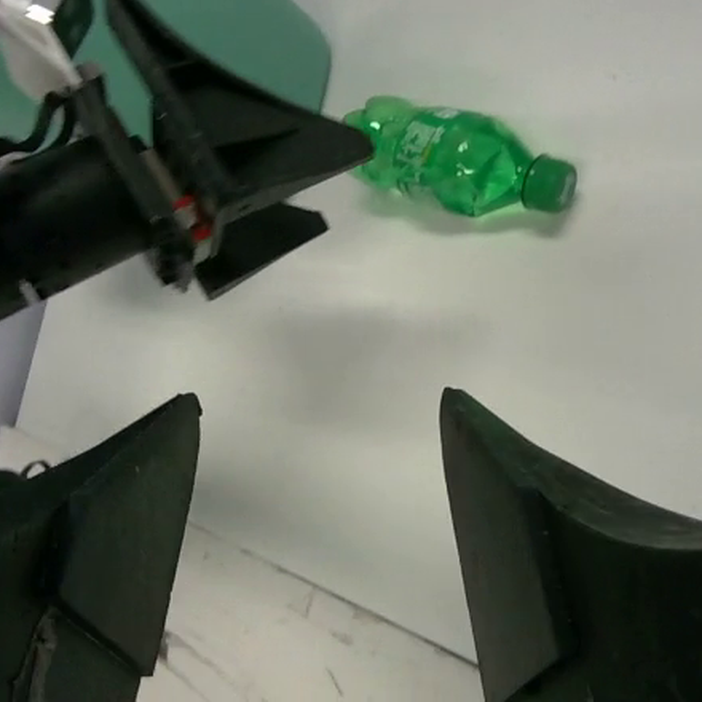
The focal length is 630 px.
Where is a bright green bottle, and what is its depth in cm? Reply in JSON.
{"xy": [457, 158], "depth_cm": 36.7}
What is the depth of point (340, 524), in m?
0.426
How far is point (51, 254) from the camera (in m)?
0.255
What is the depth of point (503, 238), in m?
0.393
